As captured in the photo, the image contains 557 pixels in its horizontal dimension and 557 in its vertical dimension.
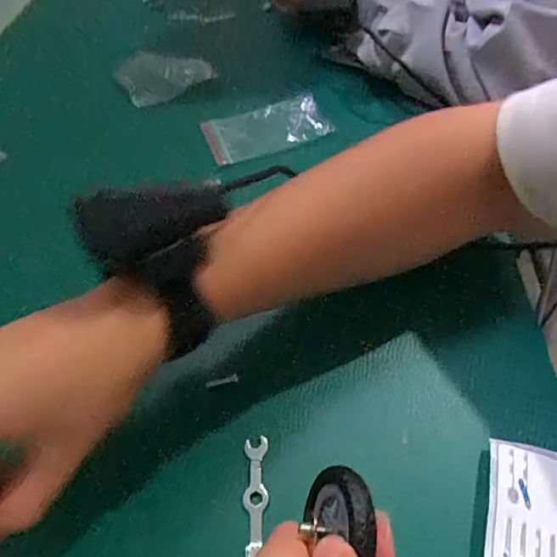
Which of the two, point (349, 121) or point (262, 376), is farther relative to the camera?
point (349, 121)

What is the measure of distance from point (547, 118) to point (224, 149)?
0.951 ft

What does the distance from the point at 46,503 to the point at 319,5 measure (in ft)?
1.777

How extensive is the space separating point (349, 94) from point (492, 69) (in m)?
0.138

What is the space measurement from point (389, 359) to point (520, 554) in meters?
0.128

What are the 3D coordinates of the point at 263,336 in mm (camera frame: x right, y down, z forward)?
(-10, 38, 331)

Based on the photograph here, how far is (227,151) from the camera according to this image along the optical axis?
487 millimetres

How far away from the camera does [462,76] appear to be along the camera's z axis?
46.8cm

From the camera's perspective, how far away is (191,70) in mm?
563

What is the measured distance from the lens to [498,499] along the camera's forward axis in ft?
0.849

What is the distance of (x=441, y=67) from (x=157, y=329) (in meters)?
0.382

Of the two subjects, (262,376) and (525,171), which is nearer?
(525,171)

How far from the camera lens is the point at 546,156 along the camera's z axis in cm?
27.5

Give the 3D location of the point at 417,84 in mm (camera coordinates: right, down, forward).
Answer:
(135, -188, 490)

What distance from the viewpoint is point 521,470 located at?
27.0 centimetres

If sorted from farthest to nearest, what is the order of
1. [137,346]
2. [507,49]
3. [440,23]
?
[440,23] > [507,49] > [137,346]

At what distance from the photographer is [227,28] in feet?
2.140

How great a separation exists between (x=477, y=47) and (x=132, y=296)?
1.252 ft

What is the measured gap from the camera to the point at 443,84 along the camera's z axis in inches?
18.91

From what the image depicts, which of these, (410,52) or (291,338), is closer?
(291,338)

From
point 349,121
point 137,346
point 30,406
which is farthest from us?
point 349,121

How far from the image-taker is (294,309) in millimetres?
332

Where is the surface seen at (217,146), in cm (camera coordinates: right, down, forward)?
(-5.9, -12.8, 49.2)
